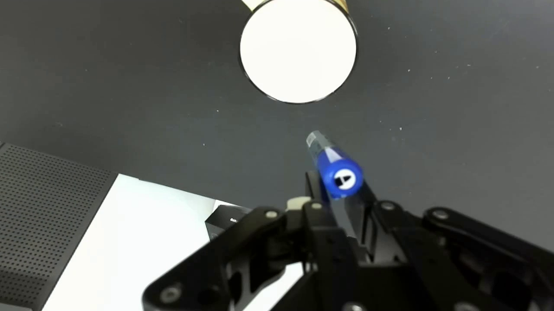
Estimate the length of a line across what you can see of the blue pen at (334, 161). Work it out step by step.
True size ≈ 1.6 cm
Edges: (317, 170), (347, 156)
Size in the image = √((347 − 317)² + (170 − 156)²) = 33 px
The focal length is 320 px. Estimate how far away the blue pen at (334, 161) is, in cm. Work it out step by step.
Distance = focal length × true size ÷ size in the image = 320 × 1.6 ÷ 33 = 15.5 cm
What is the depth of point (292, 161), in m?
0.471
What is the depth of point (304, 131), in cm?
42.6
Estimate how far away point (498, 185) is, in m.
0.475
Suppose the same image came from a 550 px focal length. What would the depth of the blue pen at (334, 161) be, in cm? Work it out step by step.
Distance = focal length × true size ÷ size in the image = 550 × 1.6 ÷ 33 = 26.7 cm
